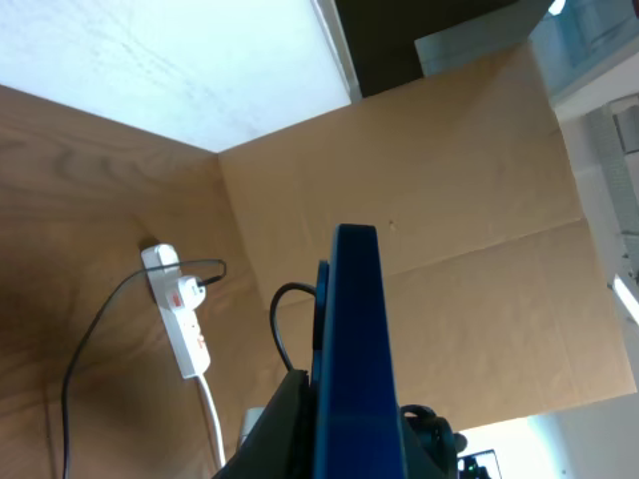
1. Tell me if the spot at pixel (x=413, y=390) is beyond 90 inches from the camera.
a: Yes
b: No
b: No
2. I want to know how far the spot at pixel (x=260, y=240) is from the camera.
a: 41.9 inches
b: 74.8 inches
a: 41.9 inches
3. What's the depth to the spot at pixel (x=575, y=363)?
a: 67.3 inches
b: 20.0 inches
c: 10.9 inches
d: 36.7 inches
d: 36.7 inches
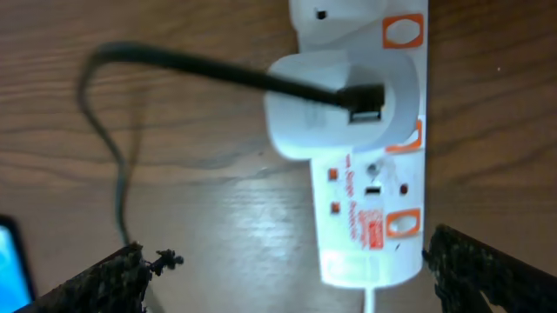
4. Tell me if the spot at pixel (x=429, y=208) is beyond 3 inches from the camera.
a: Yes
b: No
a: Yes
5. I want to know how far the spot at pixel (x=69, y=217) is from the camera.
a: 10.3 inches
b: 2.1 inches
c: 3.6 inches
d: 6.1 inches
a: 10.3 inches
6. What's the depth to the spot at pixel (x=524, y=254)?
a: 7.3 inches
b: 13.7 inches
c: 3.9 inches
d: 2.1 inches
a: 7.3 inches
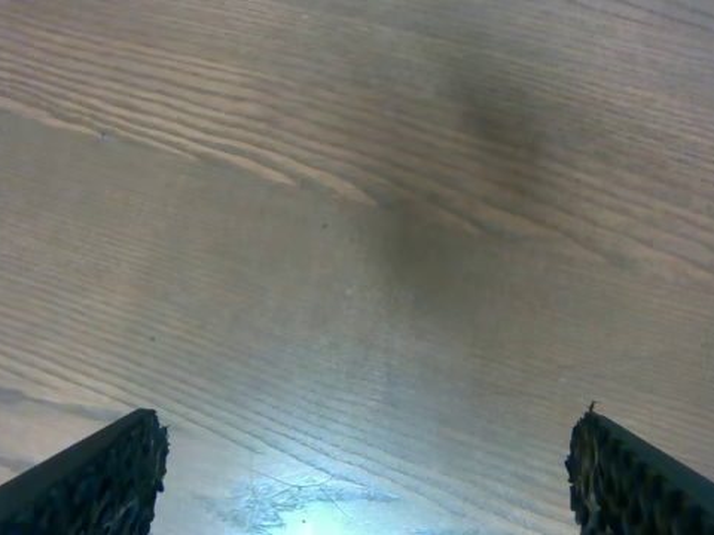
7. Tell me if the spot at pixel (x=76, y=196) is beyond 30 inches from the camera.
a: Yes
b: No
b: No
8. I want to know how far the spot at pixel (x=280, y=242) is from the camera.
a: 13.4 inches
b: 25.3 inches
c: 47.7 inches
a: 13.4 inches
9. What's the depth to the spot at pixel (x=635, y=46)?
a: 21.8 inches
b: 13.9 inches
b: 13.9 inches
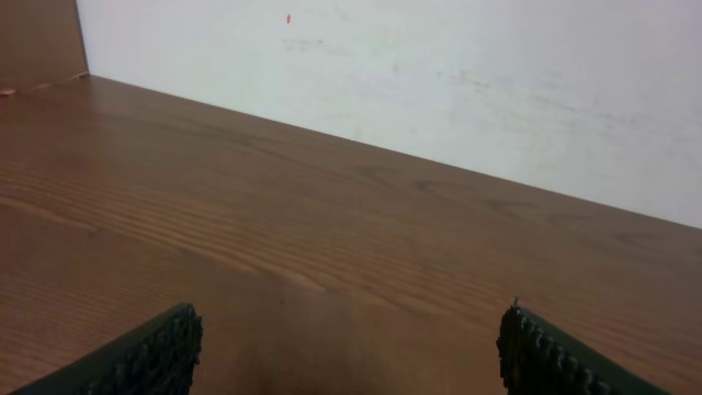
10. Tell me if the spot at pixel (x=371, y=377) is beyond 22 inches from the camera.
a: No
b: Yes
a: No
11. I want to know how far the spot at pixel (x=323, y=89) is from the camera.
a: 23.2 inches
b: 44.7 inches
a: 23.2 inches
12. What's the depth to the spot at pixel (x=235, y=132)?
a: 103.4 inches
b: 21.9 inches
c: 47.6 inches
b: 21.9 inches
